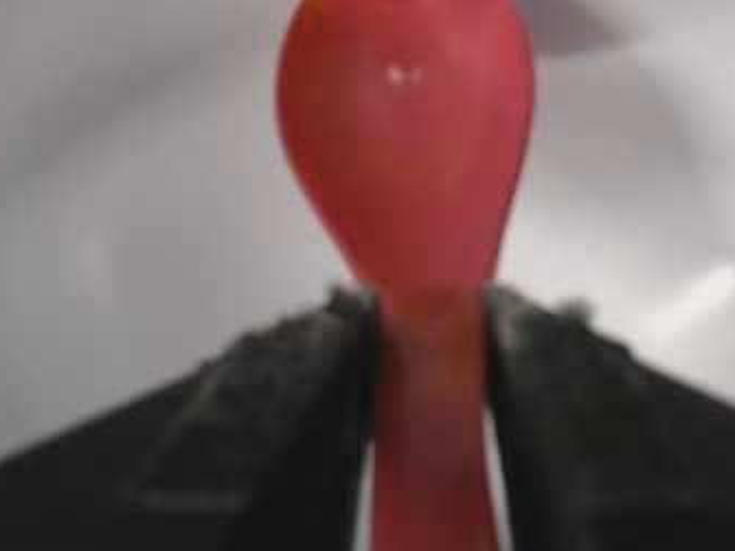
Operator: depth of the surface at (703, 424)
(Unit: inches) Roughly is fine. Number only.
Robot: 4
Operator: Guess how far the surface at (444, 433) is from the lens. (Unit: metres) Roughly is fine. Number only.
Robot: 0.15
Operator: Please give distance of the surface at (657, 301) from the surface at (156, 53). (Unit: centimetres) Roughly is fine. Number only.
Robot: 9
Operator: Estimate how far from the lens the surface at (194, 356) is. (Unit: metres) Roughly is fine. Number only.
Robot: 0.23
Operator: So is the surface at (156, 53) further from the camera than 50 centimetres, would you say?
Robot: No.
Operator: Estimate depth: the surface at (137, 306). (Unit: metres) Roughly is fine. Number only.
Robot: 0.22
